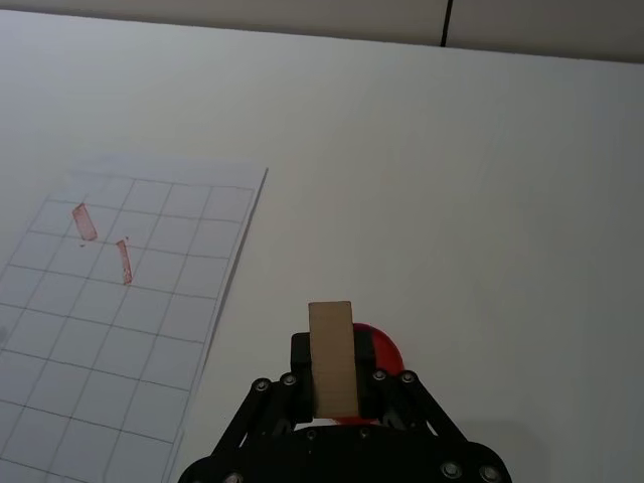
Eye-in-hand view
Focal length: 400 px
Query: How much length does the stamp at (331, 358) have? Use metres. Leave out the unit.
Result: 0.046
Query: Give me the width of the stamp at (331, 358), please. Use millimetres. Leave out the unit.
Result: 17
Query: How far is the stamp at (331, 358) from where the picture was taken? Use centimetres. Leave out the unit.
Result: 16.0
